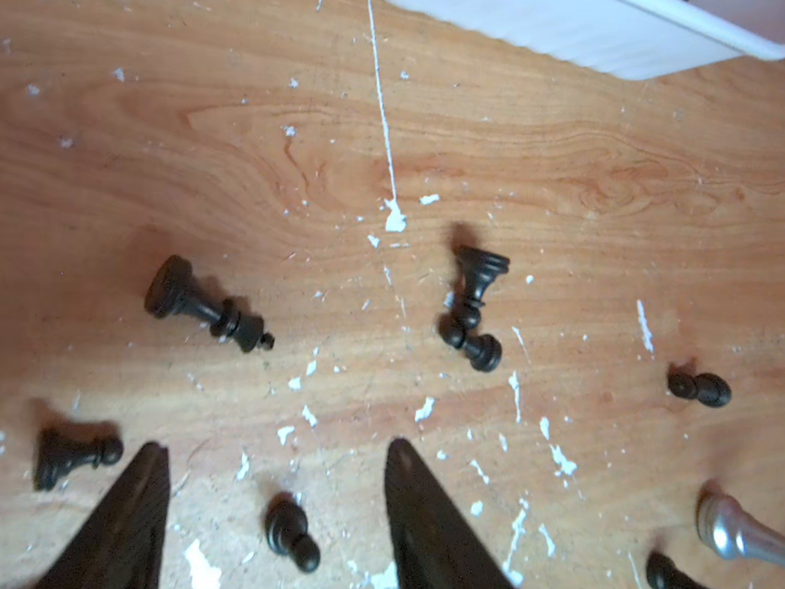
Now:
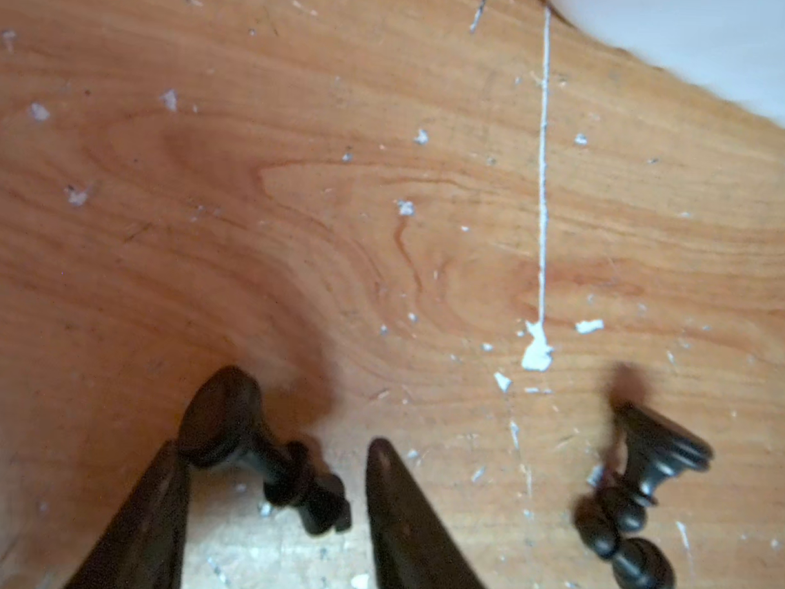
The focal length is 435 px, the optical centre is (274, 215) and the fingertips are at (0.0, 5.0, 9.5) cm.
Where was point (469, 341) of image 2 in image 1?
[346, 216]
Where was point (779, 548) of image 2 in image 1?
[589, 340]
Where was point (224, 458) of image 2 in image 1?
[172, 312]
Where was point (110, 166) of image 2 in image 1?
[85, 121]
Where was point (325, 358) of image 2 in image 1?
[248, 234]
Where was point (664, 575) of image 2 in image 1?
[493, 348]
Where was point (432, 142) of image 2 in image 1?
[301, 86]
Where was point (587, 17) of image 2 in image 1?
out of view
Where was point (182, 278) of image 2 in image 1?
[143, 189]
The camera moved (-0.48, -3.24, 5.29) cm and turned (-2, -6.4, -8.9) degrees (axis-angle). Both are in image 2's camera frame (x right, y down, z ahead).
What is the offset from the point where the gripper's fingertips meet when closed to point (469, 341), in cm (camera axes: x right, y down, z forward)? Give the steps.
Same point in image 1: (346, 216)
Lens distortion: small
With the camera's turn undone = (346, 216) rotated by (2, 6.4, 8.9) degrees = (397, 216)
Shift in y = 216 - 341 = -125 px
Pixels from centre = 216 - 215 = 1 px
Depth = (focal length * move down - pixels from centre * move ahead) / shift = (435 * (-3.24) - 1 * 5.29) / (-125) = (-1409.4 - 5.29) / (-125) = -1414.69 / (-125) = 11.3 cm
Right of the camera ~ 5.1 cm
Down from the camera ~ 3.1 cm
Offset = (right, down, depth) - fingertips = (5.1, 3.1, 11.3) - (0.0, 5.0, 9.5) = (5.1, -1.9, 1.8) cm
If I closed now, would that point be between the fingertips? no
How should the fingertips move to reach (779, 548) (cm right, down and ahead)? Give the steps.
Same point in image 1: (589, 340)
Lens distortion: small
With the camera's turn undone = (589, 340) rotated by (2, 6.4, 8.9) degrees = (640, 389)
Shift in y = 389 - 548 = -159 px
Pixels from centre = 389 - 215 = 174 px
Depth = (focal length * move down - pixels from centre * move ahead) / shift = (435 * (-3.24) - 174 * 5.29) / (-159) = (-1409.4 - 920.46) / (-159) = -2329.86 / (-159) = 14.7 cm
Right of the camera ~ 17.1 cm
Down from the camera ~ 10.6 cm
Offset = (right, down, depth) - fingertips = (17.1, 10.6, 14.7) - (0.0, 5.0, 9.5) = (17.1, 5.6, 5.2) cm
If I closed now, would that point be between the fingertips? no
